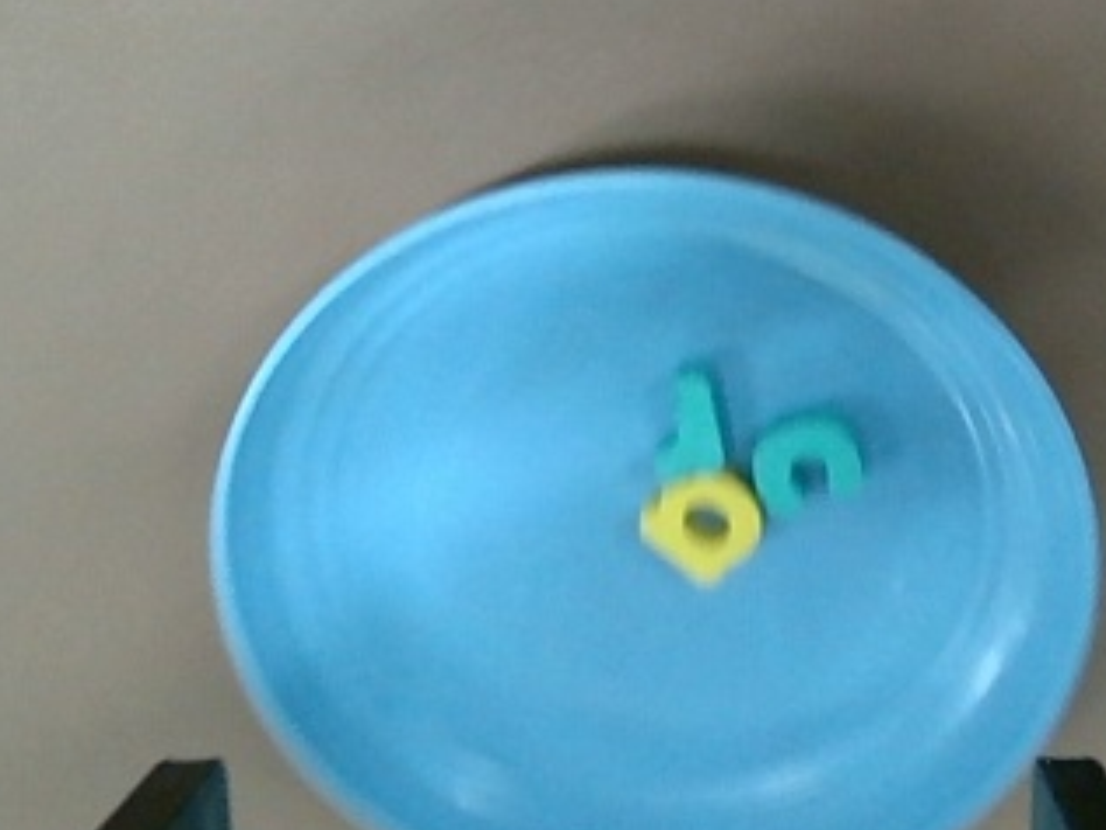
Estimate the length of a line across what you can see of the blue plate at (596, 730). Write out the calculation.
Physical size ≈ 19.5 cm
Edges: (215, 548), (1097, 548)
Size in pixels = 1097 - 215 = 882 px
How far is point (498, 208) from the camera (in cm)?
28.1
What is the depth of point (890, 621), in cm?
32.7
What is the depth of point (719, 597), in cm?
32.6
